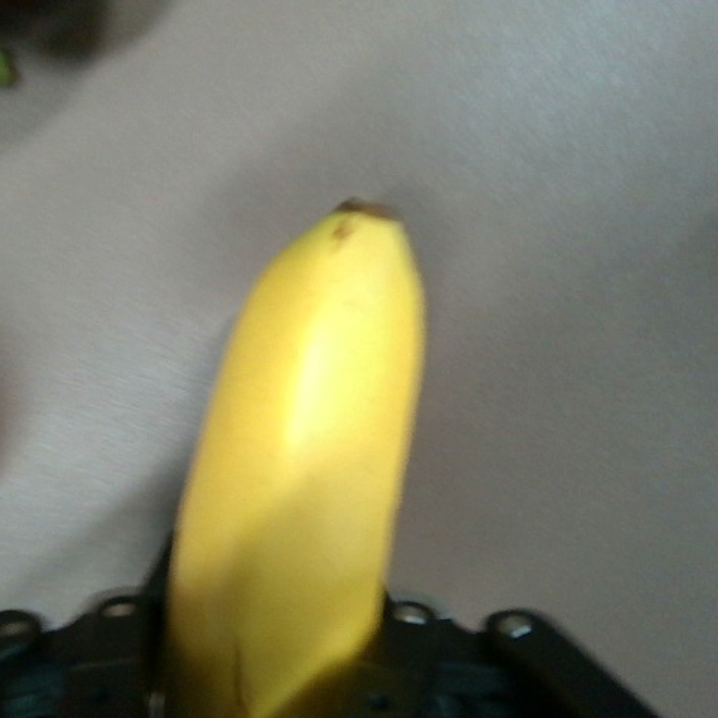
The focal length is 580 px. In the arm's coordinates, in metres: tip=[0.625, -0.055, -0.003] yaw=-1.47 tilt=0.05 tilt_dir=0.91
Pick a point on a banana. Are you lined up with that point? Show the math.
Banana: at (292, 492)
Going straight down, the gripper lands at: (266, 583)
Error right in the picture ≈ 0.011 m
Error up in the picture ≈ 0.042 m
Picture right, in the arm's axes = (cos(yaw), sin(yaw)) = (cos(-1.47), sin(-1.47)) = (0.101, -0.995)
Picture up, in the arm's axes = (-sin(yaw), cos(yaw)) = (0.995, 0.101)
Move = error right × picture right + error up × picture up = 0.011 × (0.101, -0.995) + 0.042 × (0.995, 0.101) = (0.043, -0.007) m
Goal = tip + move = (0.625, -0.055) + (0.043, -0.007) = (0.668, -0.062) m
Length of the move = √(0.043² + (-0.007)²) = 0.044 m
Lined up (within 0.02 m)? 0.044 ≥ 0.02, so no
